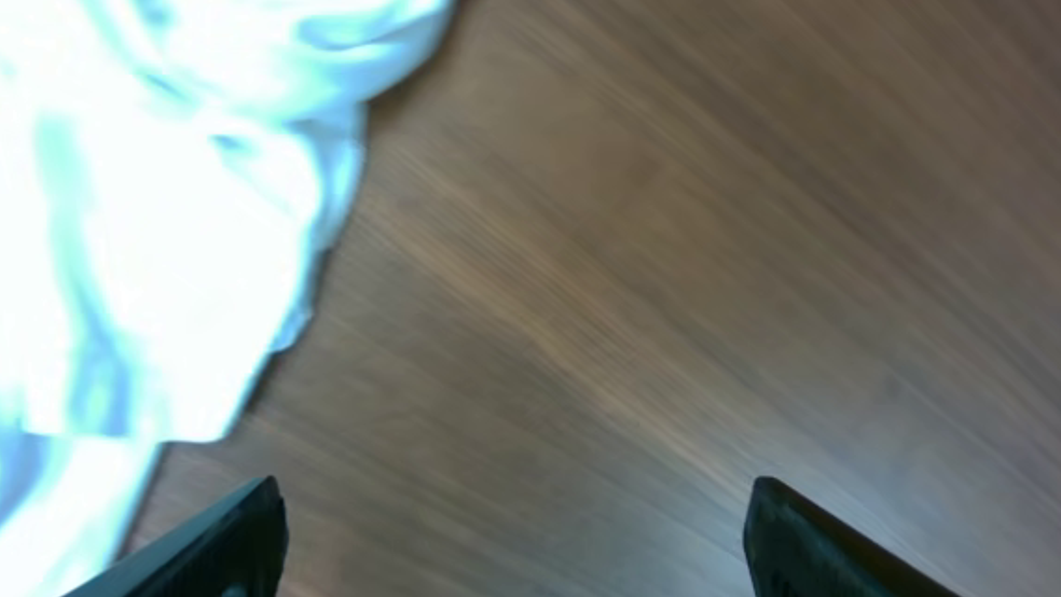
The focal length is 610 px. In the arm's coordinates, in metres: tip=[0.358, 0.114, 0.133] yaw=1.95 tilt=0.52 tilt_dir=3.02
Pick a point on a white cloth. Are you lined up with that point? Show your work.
White cloth: pixel (150, 83)
Where the gripper would land: (419, 375)
Error right in the image ≈ -0.082 m
Error up in the image ≈ 0.092 m
Image right, in the arm's axes = (cos(yaw), sin(yaw)) = (cos(1.95), sin(1.95)) = (-0.370, 0.929)
Image up, in the arm's axes = (-sin(yaw), cos(yaw)) = (-0.929, -0.370)
Move = error right * image right + error up * image up = -0.082 * (-0.370, 0.929) + 0.092 * (-0.929, -0.370) = (-0.055, -0.110) m
Target = tip + move = (0.358, 0.114) + (-0.055, -0.110) = (0.303, 0.004) m
Distance to move = sqrt((-0.055)^2 + (-0.110)^2) = 0.123 m
Lined up (within 0.02 m)? 0.123 >= 0.02, so no
